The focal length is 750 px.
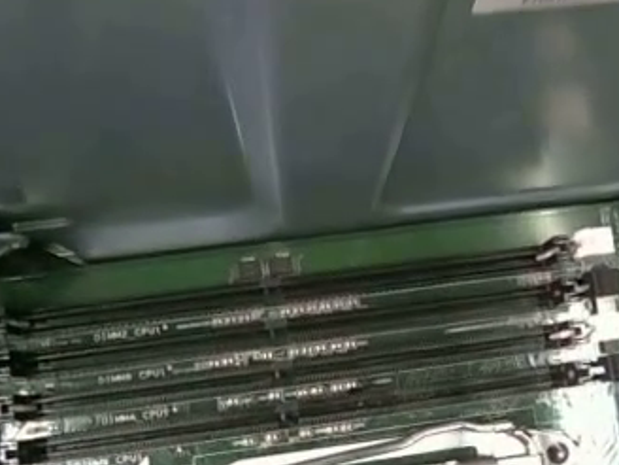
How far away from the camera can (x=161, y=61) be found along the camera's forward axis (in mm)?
103

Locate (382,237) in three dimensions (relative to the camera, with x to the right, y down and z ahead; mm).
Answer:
(19, 1, 191)

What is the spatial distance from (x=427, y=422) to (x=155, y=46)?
118 mm

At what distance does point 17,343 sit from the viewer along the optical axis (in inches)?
7.16

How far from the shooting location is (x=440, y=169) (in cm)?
16.0

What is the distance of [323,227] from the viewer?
19.0cm

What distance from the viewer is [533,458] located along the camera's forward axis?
0.17 metres

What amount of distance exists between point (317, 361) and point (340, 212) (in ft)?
0.12

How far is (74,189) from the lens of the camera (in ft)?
0.50

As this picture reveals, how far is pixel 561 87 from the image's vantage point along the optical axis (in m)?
0.12

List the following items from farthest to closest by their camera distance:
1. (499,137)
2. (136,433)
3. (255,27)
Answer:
(136,433)
(499,137)
(255,27)

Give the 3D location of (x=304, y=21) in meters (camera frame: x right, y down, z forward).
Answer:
(0.000, -0.026, 0.095)

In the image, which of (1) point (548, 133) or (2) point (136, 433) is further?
(2) point (136, 433)

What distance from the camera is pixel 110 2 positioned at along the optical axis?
8.9 centimetres

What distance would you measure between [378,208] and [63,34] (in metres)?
0.10

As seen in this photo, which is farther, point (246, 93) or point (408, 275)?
point (408, 275)

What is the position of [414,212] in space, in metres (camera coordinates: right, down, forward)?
(0.026, -0.005, 0.189)

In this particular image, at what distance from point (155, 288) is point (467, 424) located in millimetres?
84

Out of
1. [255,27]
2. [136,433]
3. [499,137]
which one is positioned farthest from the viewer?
[136,433]

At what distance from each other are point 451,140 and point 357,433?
7.8 cm

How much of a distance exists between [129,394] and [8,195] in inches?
2.28

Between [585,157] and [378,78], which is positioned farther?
[585,157]

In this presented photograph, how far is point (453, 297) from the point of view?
18.7 centimetres
